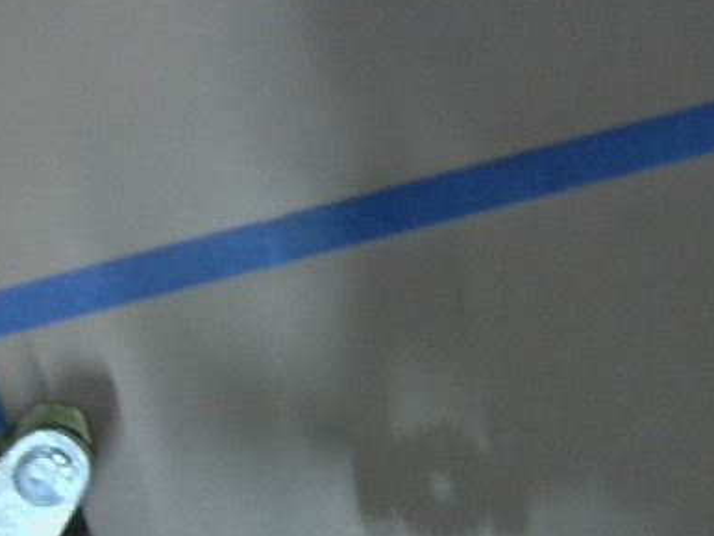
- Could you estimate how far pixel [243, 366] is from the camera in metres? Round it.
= 0.17
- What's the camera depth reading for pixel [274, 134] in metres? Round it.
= 0.17
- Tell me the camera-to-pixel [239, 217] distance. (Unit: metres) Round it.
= 0.17
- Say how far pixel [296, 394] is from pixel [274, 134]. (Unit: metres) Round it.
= 0.05
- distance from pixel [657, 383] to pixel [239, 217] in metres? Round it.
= 0.09
